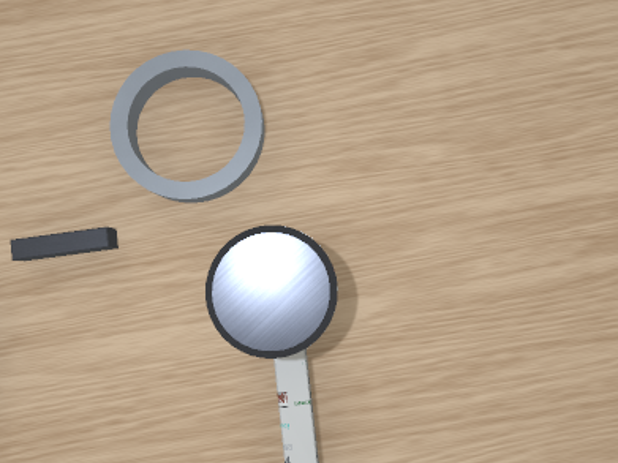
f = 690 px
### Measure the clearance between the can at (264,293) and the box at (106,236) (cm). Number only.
8.0

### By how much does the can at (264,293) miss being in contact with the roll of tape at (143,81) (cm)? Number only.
4.1

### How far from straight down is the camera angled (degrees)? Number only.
4

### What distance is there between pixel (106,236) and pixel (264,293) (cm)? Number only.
15.1

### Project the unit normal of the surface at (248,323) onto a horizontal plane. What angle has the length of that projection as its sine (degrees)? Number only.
0

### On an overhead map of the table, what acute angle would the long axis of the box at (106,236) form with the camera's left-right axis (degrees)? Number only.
8

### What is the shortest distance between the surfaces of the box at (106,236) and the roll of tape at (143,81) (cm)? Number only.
3.4

